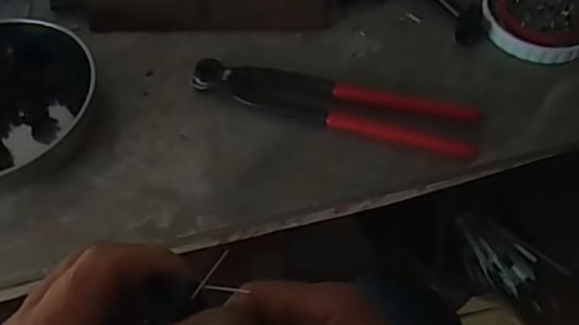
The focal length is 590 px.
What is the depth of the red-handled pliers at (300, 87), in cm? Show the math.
Opposite edges: (193, 87), (469, 144)
Physical size parallel to the image plane ≈ 19.6 cm
Apparent size = √((469 − 193)² + (144 − 87)²) = 282 px
Distance = focal length × physical size / apparent size = 590 × 19.6 / 282 = 41.0 cm
